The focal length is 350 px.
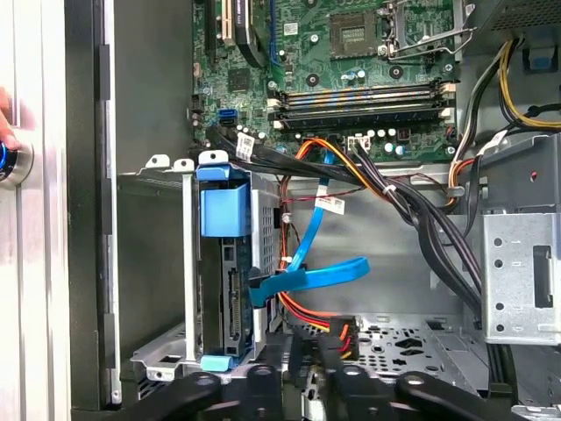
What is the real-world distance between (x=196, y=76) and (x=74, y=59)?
0.536 ft

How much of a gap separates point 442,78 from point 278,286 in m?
0.257

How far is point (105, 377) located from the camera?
0.635 feet

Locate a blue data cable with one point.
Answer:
(316, 274)

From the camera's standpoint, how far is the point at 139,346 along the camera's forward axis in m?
0.228

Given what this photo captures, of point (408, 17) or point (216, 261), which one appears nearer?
point (216, 261)

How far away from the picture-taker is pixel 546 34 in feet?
0.901

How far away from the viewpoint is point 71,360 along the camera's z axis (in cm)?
19.2

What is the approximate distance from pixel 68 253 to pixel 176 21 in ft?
0.758

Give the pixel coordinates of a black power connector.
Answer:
[338,328]

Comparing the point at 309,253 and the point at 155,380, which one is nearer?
the point at 155,380

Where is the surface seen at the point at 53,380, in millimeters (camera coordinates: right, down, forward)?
(-262, 193, 400)

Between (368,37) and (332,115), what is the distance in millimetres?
83

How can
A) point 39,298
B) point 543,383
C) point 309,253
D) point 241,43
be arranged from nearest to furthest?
point 543,383, point 241,43, point 309,253, point 39,298

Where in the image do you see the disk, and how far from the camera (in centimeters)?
(230,290), 19.8 centimeters

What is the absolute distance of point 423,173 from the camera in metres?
0.311

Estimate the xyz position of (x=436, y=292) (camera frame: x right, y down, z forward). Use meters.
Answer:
(0.145, 0.071, 0.316)

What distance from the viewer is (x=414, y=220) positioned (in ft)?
0.800

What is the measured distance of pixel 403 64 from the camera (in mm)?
308

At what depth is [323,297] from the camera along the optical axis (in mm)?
339
